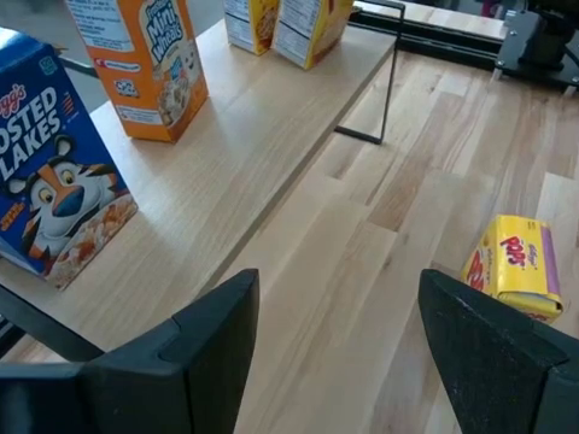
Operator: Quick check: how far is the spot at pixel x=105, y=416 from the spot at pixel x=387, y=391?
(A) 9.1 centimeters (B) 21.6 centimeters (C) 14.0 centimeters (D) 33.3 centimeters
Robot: (D) 33.3 centimeters
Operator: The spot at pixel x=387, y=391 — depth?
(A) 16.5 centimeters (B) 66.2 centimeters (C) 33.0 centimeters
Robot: (C) 33.0 centimeters
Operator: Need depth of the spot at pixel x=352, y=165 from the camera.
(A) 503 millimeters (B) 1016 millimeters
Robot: (A) 503 millimeters
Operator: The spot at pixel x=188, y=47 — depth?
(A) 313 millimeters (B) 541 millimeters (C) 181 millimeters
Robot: (A) 313 millimeters
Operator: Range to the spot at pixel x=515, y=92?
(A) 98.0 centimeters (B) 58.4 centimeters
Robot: (B) 58.4 centimeters
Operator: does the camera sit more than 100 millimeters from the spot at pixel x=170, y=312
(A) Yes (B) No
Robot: (A) Yes
